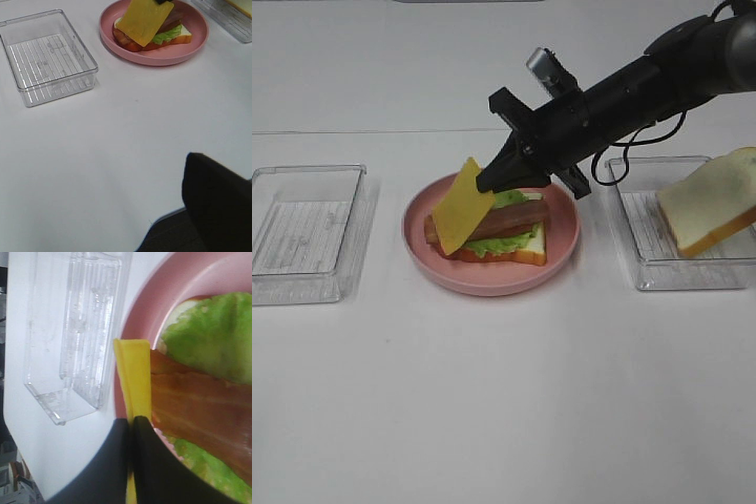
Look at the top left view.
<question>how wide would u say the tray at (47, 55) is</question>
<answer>~4.7 inches.</answer>
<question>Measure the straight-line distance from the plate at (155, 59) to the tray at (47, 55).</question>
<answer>~6.7 inches.</answer>
